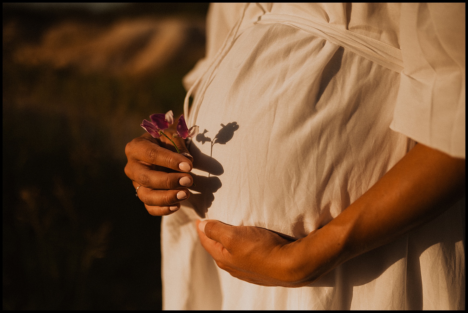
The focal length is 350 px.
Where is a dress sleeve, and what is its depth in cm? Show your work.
Pixel: (432, 76)
Opposite edges: (431, 3), (434, 148)
Span in pixels = √((434 − 431)² + (148 − 3)²) = 145 px
Actual span ≈ 13.7 cm
Depth = focal length × actual span ÷ span in pixels = 350 × 13.7 ÷ 145 = 33.1 cm
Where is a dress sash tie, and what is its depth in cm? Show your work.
Pixel: (343, 39)
Opposite edges: (265, 14), (402, 60)
Span in pixels = √((402 − 265)² + (60 − 14)²) = 145 px
Actual span ≈ 16.4 cm
Depth = focal length × actual span ÷ span in pixels = 350 × 16.4 ÷ 145 = 39.6 cm
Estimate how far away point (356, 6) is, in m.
0.40
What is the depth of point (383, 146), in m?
0.39
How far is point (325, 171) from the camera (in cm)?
38.8
